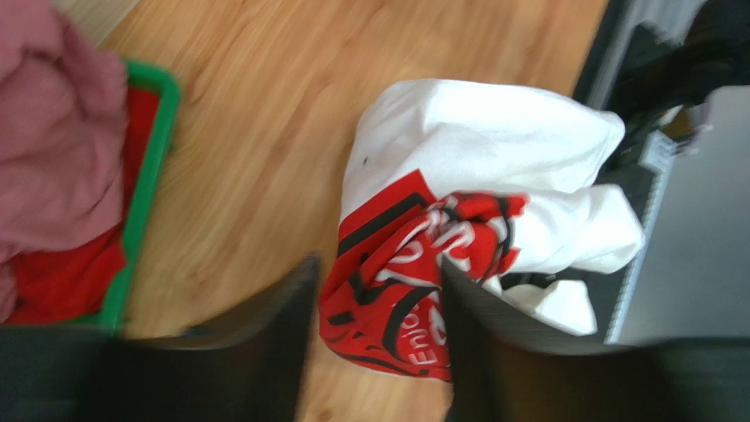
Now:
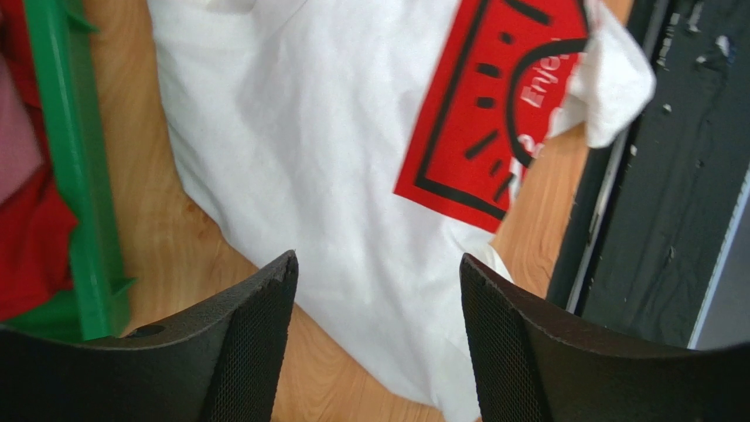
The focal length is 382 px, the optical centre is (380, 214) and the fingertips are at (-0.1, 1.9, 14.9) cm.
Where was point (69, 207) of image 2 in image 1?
[124, 254]
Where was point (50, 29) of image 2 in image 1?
[161, 149]
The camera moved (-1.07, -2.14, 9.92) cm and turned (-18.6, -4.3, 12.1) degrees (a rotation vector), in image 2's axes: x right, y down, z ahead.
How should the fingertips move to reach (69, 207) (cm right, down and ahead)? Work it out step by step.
In image 1: (124, 254)
Lens distortion: small
With the camera's turn undone = (124, 254) rotated by (18.6, 4.3, -12.1) degrees = (165, 179)
Parallax in x = 165 - 69 = 96 px
Pixels from centre = 165 - 380 = -215 px
Depth = (focal length · move right - pixels from centre · move ahead) / parallax = (382 · (-1.07) - (-215) · 9.92) / 96 = (-408.74 - (-2132.8)) / 96 = 1724.06 / 96 = 18.0 cm
Right of the camera ≈ -14.9 cm
Down from the camera ≈ -0.3 cm
Offset = (right, down, depth) - fingertips = (-14.9, -0.3, 18.0) - (-0.1, 1.9, 14.9) = (-14.8, -2.2, 3.1) cm
Would closing now pinch that exact spot? no
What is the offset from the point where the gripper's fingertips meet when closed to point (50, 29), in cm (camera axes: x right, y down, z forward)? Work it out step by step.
In image 1: (161, 149)
Lens distortion: small
With the camera's turn undone = (161, 149) rotated by (18.6, 4.3, -12.1) degrees = (157, 66)
Parallax in x = 157 - 50 = 107 px
Pixels from centre = 157 - 380 = -223 px
Depth = (focal length · move right - pixels from centre · move ahead) / parallax = (382 · (-1.07) - (-223) · 9.92) / 107 = (-408.74 - (-2212.16)) / 107 = 1803.42 / 107 = 16.9 cm
Right of the camera ≈ -14.8 cm
Down from the camera ≈ -8.3 cm
Offset = (right, down, depth) - fingertips = (-14.8, -8.3, 16.9) - (-0.1, 1.9, 14.9) = (-14.7, -10.2, 2.0) cm
Would closing now pinch that exact spot? no
